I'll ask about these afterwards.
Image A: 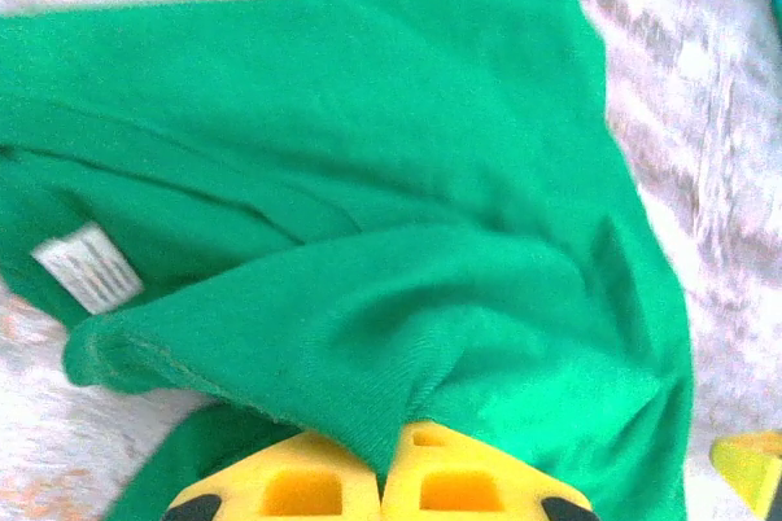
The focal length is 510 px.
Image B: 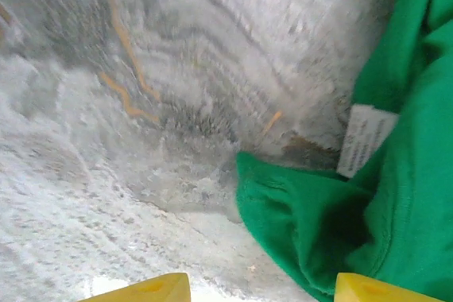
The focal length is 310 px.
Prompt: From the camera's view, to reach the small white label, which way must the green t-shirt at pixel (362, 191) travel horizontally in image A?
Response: left

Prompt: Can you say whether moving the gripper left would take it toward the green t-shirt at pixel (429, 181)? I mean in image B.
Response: Nope

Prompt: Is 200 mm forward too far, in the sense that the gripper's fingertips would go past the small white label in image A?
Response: Yep

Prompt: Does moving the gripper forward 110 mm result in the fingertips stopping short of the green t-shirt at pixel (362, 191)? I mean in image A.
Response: Yep

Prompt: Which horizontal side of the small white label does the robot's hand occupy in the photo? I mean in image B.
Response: left

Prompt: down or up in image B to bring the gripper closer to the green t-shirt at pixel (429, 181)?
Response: up

